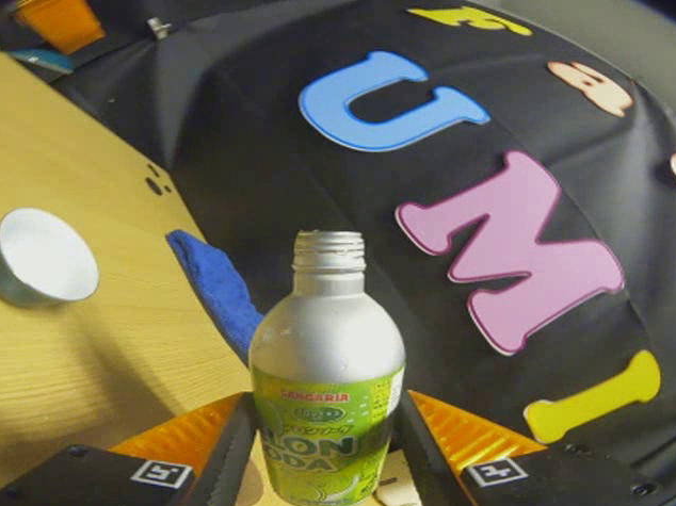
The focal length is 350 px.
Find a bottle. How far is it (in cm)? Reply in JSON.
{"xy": [327, 381], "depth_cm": 11.3}
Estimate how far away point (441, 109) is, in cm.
58.2
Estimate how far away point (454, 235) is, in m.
0.581
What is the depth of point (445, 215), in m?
0.587
